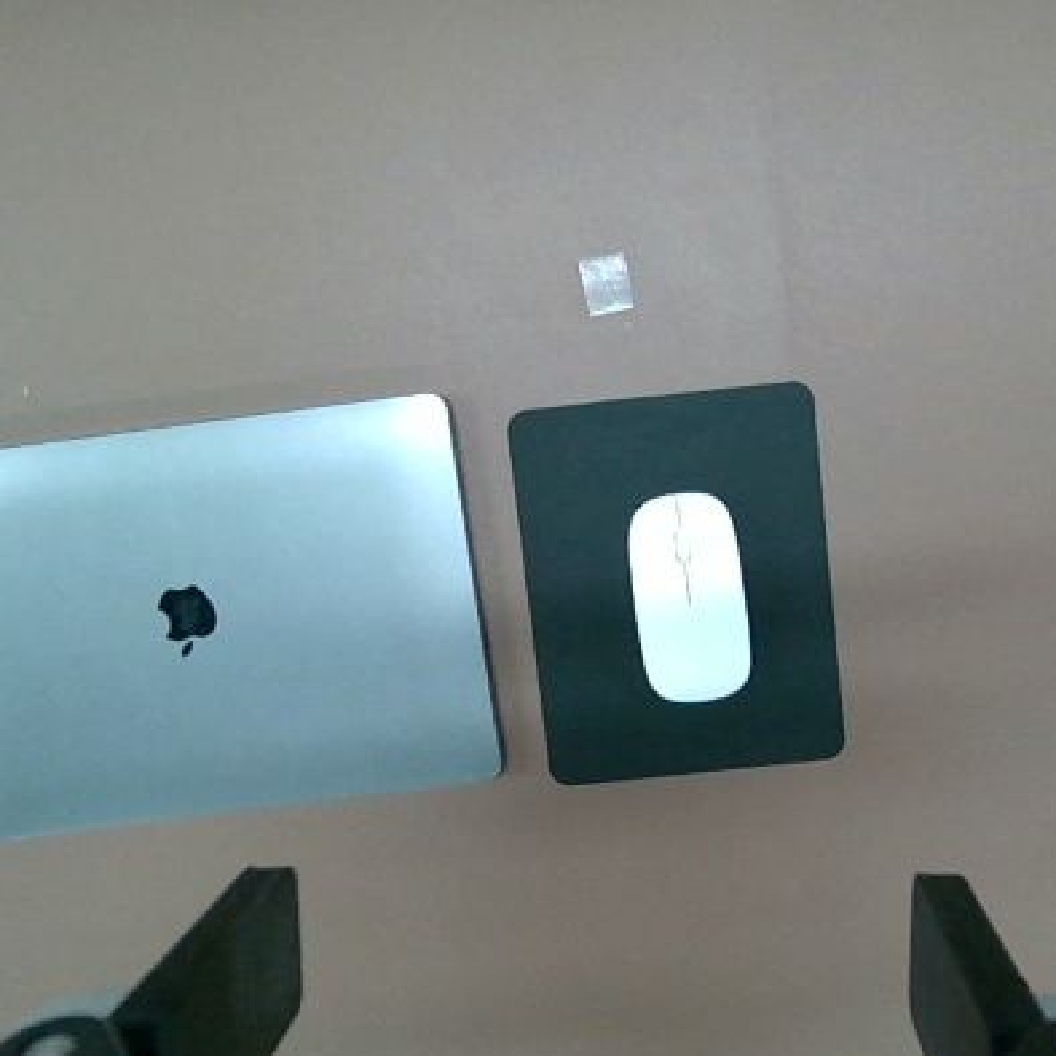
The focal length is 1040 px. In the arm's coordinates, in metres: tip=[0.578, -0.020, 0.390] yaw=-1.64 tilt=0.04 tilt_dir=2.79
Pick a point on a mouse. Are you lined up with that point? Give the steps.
Mouse: pixel (684, 558)
Spot straight below the gripper: (663, 525)
Error right in the image ~ 0.010 m
Error up in the image ~ -0.018 m
Image right, in the arm's axes = (cos(yaw), sin(yaw)) = (cos(-1.64), sin(-1.64)) = (-0.069, -0.998)
Image up, in the arm's axes = (-sin(yaw), cos(yaw)) = (0.998, -0.069)
Move = error right * image right + error up * image up = 0.010 * (-0.069, -0.998) + (-0.018) * (0.998, -0.069) = (-0.019, -0.009) m
Target = tip + move = (0.578, -0.020) + (-0.019, -0.009) = (0.559, -0.029) m
Distance to move = sqrt((-0.019)**2 + (-0.009)**2) = 0.021 m
Lined up (within 0.02 m)? 0.021 >= 0.02, so no
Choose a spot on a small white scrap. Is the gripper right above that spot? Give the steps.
Small white scrap: pixel (607, 293)
Spot straight below the gripper: (663, 525)
Error right in the image ~ -0.028 m
Error up in the image ~ 0.122 m
Image right, in the arm's axes = (cos(yaw), sin(yaw)) = (cos(-1.64), sin(-1.64)) = (-0.069, -0.998)
Image up, in the arm's axes = (-sin(yaw), cos(yaw)) = (0.998, -0.069)
Move = error right * image right + error up * image up = -0.028 * (-0.069, -0.998) + 0.122 * (0.998, -0.069) = (0.124, 0.020) m
Target = tip + move = (0.578, -0.020) + (0.124, 0.020) = (0.702, 0.000) m
Distance to move = sqrt(0.124**2 + 0.020**2) = 0.126 m
Lined up (within 0.02 m)? 0.126 >= 0.02, so no
